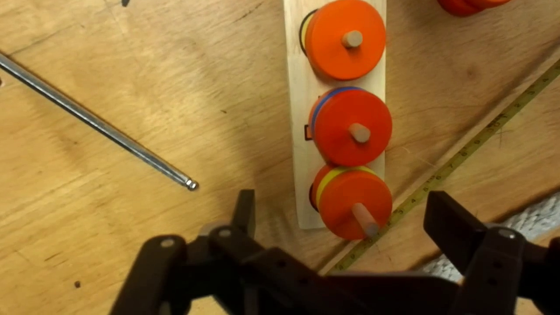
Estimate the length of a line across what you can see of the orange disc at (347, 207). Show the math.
True size ~ 3.7 cm
Opposite edges: (323, 222), (386, 185)
Size in pixels = sqrt((386 - 323)**2 + (222 - 185)**2) = 73 px
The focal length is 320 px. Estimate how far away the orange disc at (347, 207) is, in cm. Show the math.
Distance = focal length * true size / size in pixels = 320 * 3.7 / 73 = 16.2 cm
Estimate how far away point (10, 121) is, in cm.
18.8
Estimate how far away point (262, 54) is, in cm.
18.9
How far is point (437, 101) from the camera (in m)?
0.200
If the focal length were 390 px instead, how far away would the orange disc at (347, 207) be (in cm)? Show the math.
Distance = focal length * true size / size in pixels = 390 * 3.7 / 73 = 19.8 cm
